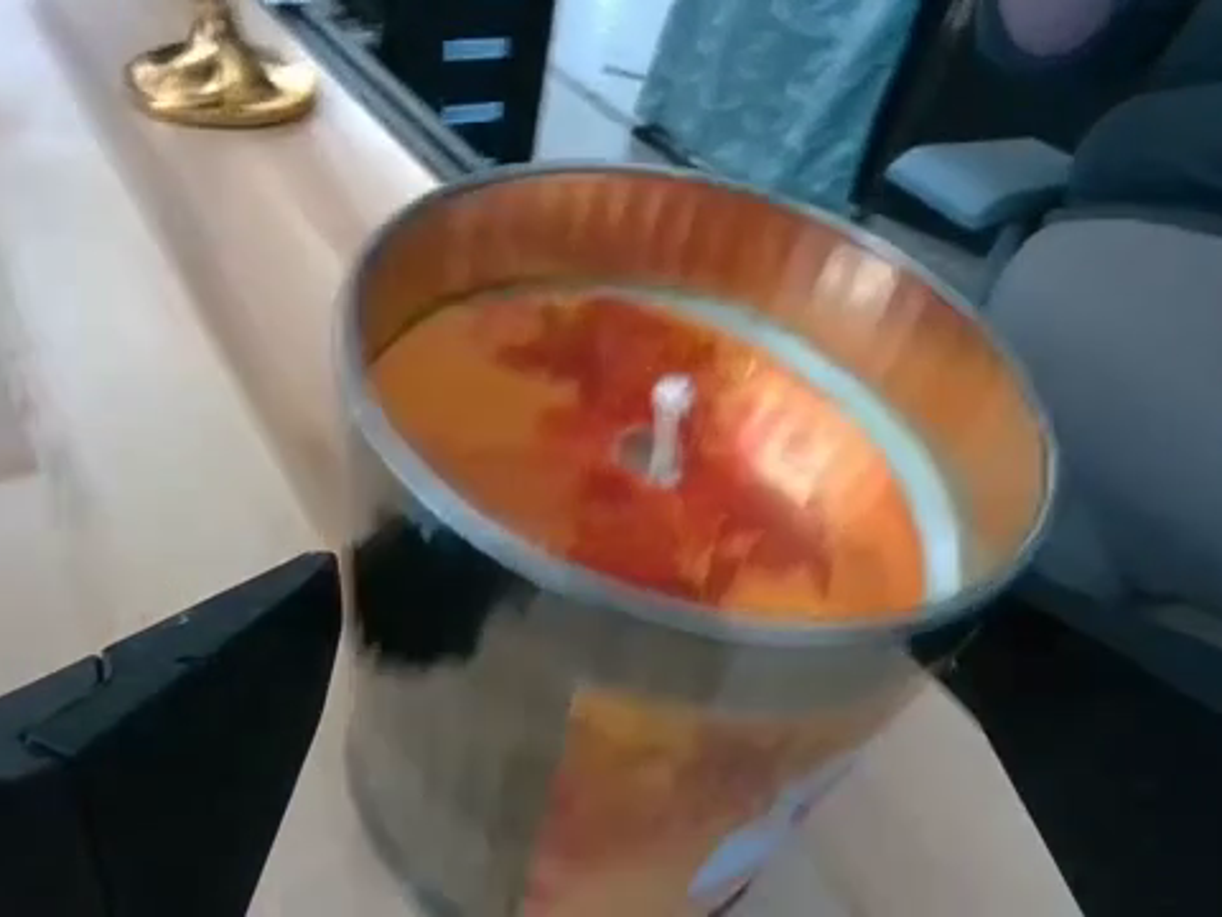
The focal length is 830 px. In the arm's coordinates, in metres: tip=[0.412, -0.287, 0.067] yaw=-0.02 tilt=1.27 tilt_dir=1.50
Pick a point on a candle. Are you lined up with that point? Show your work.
Candle: at (688, 520)
Where the gripper would land, going straight down: (647, 609)
Gap right in the image ≈ 0.004 m
Gap up in the image ≈ 0.007 m
Image right, in the arm's axes = (cos(yaw), sin(yaw)) = (cos(-0.02), sin(-0.02)) = (1.000, -0.020)
Image up, in the arm's axes = (-sin(yaw), cos(yaw)) = (0.020, 1.000)
Move = gap right · image right + gap up · image up = 0.004 · (1.000, -0.020) + 0.007 · (0.020, 1.000) = (0.004, 0.007) m
New position = tip + move = (0.412, -0.287) + (0.004, 0.007) = (0.416, -0.280) m
Length of the move = √(0.004² + 0.007²) = 0.008 m
Lined up (within 0.02 m)? 0.008 < 0.02, so yes
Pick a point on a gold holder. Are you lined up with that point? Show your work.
Gold holder: at (225, 75)
Where the gripper would land, going straight down: (647, 609)
Gap right in the image ≈ -0.136 m
Gap up in the image ≈ 0.241 m
Image right, in the arm's axes = (cos(yaw), sin(yaw)) = (cos(-0.02), sin(-0.02)) = (1.000, -0.020)
Image up, in the arm's axes = (-sin(yaw), cos(yaw)) = (0.020, 1.000)
Move = gap right · image right + gap up · image up = -0.136 · (1.000, -0.020) + 0.241 · (0.020, 1.000) = (-0.131, 0.244) m
New position = tip + move = (0.412, -0.287) + (-0.131, 0.244) = (0.281, -0.043) m
Length of the move = √((-0.131)² + 0.244²) = 0.277 m
Lined up (within 0.02 m)? 0.277 ≥ 0.02, so no
